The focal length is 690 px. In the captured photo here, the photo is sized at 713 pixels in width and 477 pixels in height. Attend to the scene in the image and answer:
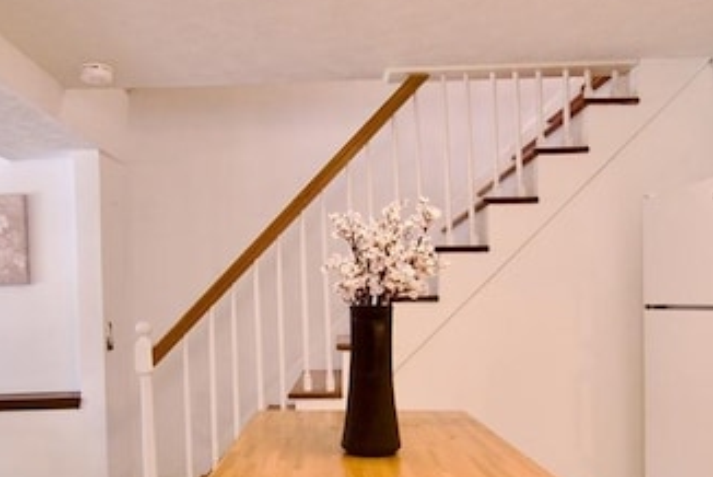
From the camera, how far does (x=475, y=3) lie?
261 centimetres

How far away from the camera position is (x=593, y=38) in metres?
2.99

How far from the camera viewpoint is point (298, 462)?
152cm

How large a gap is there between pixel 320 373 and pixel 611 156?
1646 millimetres

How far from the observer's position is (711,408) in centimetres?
243

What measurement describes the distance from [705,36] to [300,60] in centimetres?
163

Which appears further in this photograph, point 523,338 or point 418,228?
point 523,338

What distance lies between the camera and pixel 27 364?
12.5ft

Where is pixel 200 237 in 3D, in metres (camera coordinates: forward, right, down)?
(4.15, -0.96, 0.00)

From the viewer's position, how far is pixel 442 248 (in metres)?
3.13

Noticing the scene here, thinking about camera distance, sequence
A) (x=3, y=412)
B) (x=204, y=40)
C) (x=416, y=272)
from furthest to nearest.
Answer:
(x=3, y=412) > (x=204, y=40) > (x=416, y=272)

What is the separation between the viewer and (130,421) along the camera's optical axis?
12.8ft

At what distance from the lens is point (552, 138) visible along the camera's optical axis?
374 centimetres

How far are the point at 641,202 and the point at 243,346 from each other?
2.21m

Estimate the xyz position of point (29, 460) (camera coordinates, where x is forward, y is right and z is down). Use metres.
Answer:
(3.51, -1.79, 1.21)

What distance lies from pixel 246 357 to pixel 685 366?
7.64 ft

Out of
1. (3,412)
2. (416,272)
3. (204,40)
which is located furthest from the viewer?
(3,412)

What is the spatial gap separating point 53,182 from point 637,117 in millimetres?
3045

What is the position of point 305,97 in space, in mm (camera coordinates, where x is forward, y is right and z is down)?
(4282, -324, -829)

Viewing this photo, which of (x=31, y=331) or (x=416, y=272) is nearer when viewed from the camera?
(x=416, y=272)

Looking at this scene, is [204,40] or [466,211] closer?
[204,40]

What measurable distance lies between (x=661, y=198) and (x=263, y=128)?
231 centimetres

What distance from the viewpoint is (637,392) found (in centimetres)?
315
